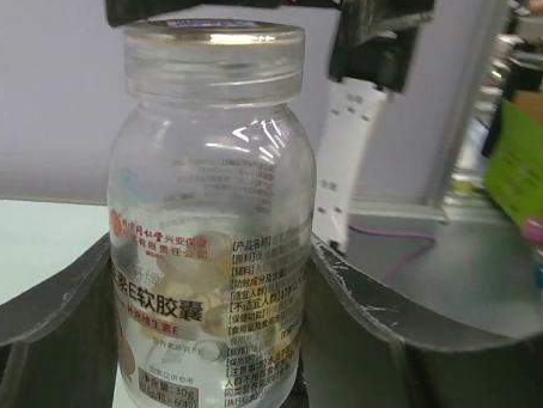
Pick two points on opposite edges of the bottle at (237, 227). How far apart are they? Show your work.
Real size ≈ 5.0 cm
Edges: (110, 219), (310, 232)
Apparent size = √((310 − 110)² + (232 − 219)²) = 200 px
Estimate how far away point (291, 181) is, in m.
0.110
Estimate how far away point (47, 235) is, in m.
0.779
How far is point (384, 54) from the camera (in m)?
0.506
